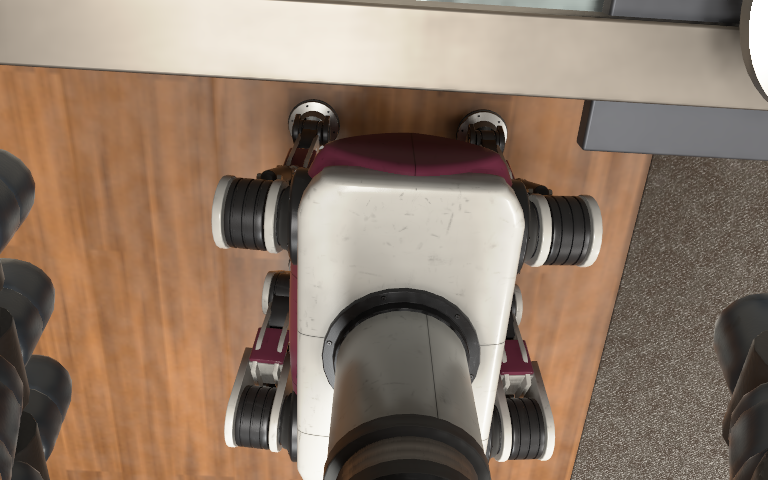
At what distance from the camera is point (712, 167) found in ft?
4.29

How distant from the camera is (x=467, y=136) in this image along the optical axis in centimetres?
122.2

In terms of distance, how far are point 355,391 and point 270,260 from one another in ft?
2.52

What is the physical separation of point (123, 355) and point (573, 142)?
1085 millimetres

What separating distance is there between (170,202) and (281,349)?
1.592 ft

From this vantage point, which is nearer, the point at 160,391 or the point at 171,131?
the point at 171,131

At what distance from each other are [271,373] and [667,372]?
0.97 meters

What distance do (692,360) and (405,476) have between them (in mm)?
1172

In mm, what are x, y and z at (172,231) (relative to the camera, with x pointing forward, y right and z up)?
(1376, -437, 18)

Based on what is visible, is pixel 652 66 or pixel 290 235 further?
pixel 290 235

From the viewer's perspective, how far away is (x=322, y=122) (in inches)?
47.53

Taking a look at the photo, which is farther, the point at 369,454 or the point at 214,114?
the point at 214,114

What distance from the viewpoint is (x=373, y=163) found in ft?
2.52

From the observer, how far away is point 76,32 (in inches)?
12.54

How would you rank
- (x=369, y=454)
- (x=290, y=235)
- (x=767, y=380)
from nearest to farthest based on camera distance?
(x=767, y=380)
(x=369, y=454)
(x=290, y=235)

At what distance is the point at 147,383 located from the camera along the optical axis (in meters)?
1.55

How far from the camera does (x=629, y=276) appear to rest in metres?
1.42

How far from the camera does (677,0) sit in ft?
1.06

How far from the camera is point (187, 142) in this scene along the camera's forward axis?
4.234ft

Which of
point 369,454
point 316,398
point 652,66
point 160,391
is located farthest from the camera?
point 160,391

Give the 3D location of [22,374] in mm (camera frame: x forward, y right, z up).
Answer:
(113, -62, -23)

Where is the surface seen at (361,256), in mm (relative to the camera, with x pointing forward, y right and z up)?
(772, -26, -19)

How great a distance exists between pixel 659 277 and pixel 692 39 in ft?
3.93
